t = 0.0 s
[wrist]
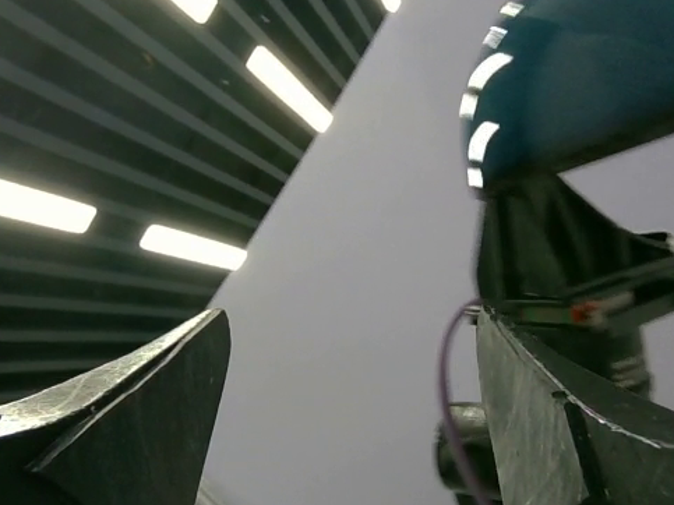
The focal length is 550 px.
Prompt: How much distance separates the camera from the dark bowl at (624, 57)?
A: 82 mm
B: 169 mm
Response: B

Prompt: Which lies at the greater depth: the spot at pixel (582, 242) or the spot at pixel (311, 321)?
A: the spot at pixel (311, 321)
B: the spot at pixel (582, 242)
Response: A

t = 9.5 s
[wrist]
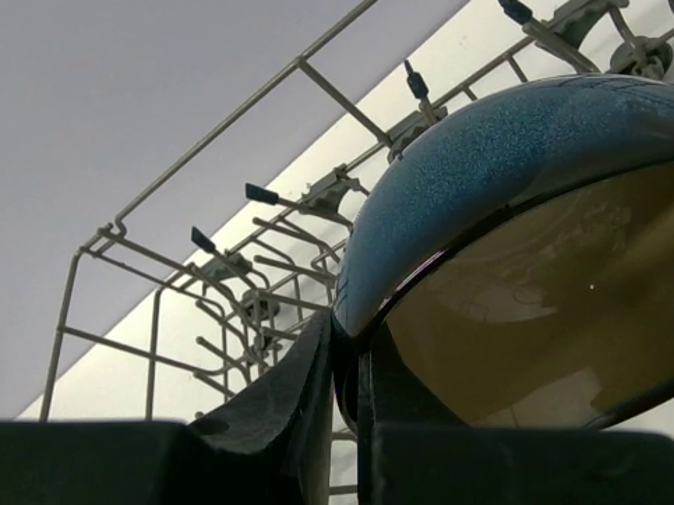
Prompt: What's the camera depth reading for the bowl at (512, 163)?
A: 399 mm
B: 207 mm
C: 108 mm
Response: C

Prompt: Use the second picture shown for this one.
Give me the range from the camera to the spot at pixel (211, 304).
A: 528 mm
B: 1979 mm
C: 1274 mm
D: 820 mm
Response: A

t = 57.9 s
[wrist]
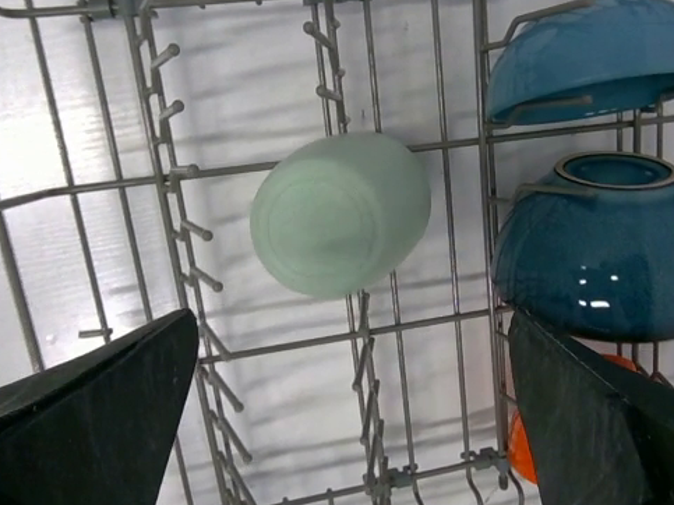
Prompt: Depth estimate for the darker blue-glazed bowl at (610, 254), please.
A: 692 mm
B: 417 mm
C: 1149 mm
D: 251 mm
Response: D

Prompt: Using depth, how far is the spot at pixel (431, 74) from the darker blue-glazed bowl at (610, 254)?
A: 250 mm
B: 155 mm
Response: B

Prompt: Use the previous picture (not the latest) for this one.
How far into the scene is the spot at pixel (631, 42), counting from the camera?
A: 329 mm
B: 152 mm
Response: A

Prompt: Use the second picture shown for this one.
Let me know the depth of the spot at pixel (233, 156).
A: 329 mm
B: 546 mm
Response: B

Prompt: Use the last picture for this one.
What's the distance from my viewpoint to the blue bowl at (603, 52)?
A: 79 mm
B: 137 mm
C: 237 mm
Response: C

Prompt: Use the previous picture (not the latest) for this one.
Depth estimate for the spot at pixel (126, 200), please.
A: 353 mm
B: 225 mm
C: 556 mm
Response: C

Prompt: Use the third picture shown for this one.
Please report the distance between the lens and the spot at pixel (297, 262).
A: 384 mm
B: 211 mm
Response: B

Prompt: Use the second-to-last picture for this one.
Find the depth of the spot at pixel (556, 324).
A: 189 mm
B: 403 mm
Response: A

